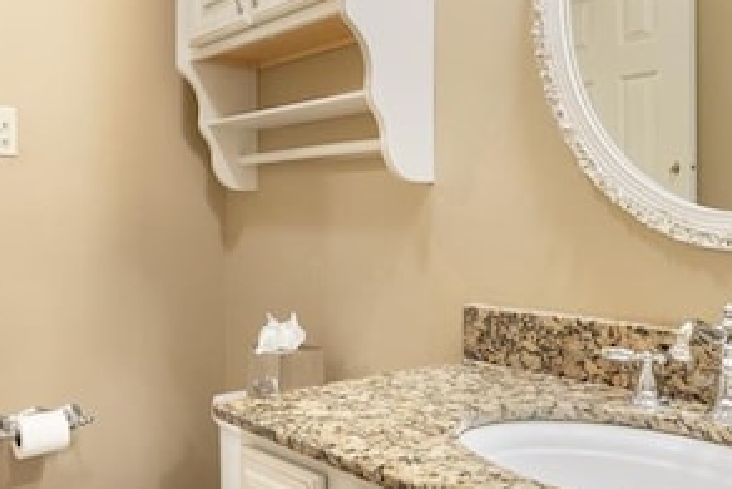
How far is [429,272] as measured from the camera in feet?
5.00

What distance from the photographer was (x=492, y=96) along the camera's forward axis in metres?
1.41

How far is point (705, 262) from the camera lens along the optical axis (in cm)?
114

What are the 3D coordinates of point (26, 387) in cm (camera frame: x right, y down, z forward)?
(-83, 35, 170)

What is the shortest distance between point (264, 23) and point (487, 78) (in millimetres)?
490

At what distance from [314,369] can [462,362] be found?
0.39 meters

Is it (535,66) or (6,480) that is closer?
(535,66)

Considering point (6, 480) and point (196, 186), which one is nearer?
point (6, 480)

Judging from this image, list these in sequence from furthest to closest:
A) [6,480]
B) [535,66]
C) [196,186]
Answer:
[196,186], [6,480], [535,66]

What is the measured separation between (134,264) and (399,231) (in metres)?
0.75

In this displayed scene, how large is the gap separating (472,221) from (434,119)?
0.74 feet

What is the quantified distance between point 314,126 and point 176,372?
777 millimetres

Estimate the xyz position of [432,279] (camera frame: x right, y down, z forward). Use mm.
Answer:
(126, 71, 1520)

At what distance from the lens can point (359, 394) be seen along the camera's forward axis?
113cm

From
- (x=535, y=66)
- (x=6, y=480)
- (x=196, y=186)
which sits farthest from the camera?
(x=196, y=186)

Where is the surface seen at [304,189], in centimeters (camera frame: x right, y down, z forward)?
(-16, -14, 181)

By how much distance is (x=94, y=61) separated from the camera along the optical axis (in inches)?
70.9

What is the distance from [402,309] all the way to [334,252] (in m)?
0.24

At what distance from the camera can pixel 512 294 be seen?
138cm

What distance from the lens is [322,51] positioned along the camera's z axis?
1.75 m

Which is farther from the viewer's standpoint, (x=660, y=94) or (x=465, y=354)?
(x=465, y=354)

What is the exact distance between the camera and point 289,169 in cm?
185

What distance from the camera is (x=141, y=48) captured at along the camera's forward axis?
1.88 m
